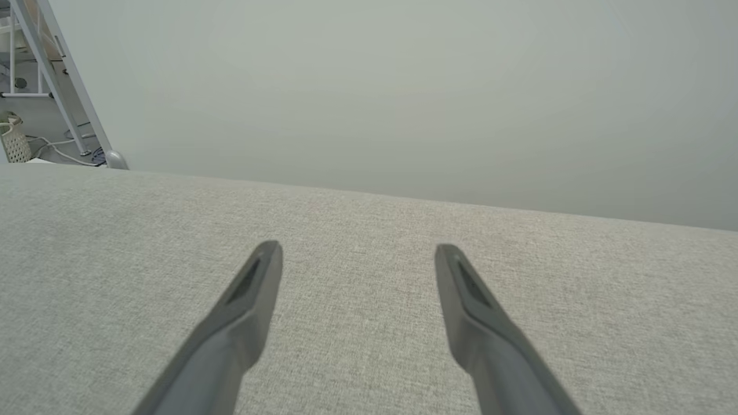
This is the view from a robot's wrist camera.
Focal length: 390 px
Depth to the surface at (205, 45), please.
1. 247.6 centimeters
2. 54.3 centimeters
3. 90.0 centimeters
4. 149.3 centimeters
2. 54.3 centimeters
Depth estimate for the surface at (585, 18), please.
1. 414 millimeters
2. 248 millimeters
1. 414 millimeters
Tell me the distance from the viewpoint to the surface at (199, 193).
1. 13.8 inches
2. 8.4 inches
1. 13.8 inches
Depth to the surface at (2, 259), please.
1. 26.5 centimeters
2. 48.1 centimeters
1. 26.5 centimeters
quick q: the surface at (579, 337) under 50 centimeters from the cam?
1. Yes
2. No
1. Yes
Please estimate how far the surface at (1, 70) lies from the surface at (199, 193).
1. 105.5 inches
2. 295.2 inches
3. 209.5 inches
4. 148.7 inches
1. 105.5 inches
